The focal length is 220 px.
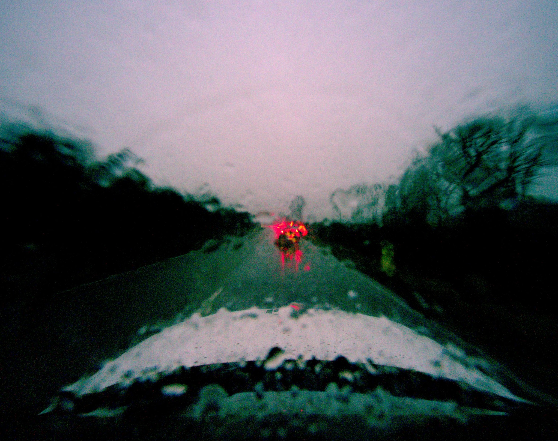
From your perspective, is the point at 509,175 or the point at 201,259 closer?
the point at 201,259

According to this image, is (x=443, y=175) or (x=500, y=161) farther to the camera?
(x=443, y=175)

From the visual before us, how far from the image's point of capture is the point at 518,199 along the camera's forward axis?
2502cm

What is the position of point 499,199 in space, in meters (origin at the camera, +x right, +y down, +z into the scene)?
(24.70, -2.34, 24.81)

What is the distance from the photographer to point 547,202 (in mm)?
17798

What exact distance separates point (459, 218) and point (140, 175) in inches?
1071

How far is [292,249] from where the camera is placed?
55.0 ft

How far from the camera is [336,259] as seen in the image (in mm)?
9499

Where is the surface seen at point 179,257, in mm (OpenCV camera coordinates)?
(-5134, 1907, 11541)

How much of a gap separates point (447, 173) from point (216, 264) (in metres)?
38.1

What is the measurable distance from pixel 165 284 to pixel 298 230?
39.2ft

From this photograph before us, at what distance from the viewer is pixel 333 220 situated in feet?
116

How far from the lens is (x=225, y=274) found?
7.07 m

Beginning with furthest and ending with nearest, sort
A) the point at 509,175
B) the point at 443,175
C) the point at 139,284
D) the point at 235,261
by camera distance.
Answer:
the point at 443,175 > the point at 509,175 > the point at 235,261 > the point at 139,284

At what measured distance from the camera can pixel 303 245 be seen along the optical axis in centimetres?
1660

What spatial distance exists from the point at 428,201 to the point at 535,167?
105 feet

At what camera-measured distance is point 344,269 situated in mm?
7722

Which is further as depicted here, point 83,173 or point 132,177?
point 132,177

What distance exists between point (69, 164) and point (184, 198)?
41.9 ft

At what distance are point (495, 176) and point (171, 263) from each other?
34.3m

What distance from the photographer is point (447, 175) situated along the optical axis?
33.7 m

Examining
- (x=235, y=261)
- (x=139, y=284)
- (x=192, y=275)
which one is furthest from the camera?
(x=235, y=261)

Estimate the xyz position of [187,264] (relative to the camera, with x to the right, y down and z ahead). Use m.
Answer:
(-3.69, 1.76, 9.05)
